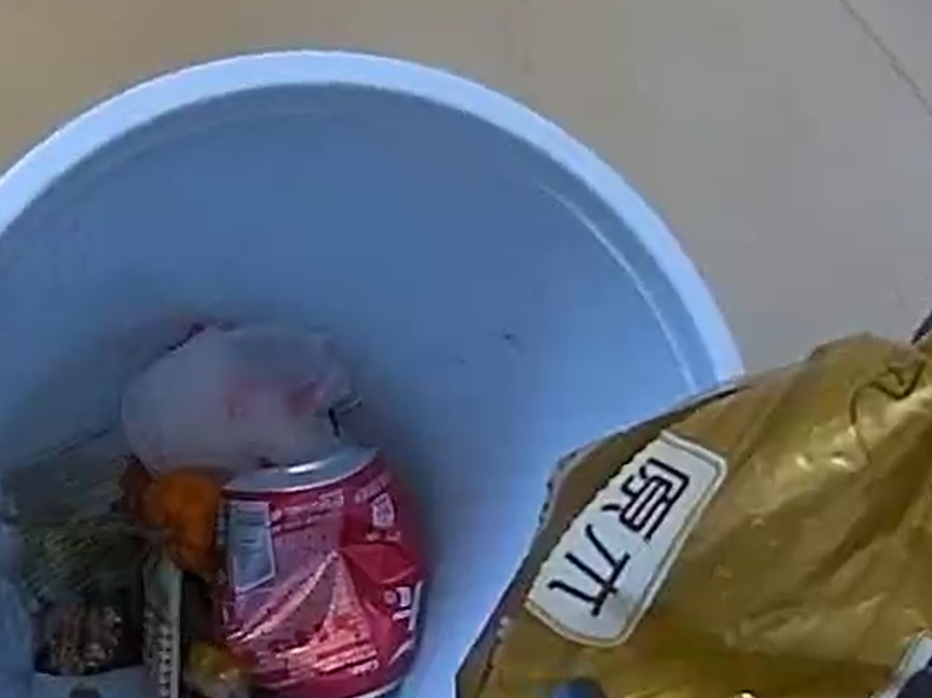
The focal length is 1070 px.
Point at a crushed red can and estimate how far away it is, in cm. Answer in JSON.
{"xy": [323, 572], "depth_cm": 44.0}
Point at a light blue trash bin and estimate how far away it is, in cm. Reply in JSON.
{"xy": [496, 283], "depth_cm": 33.8}
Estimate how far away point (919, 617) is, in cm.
13.8
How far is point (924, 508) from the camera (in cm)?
13.9
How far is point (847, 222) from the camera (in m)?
0.647
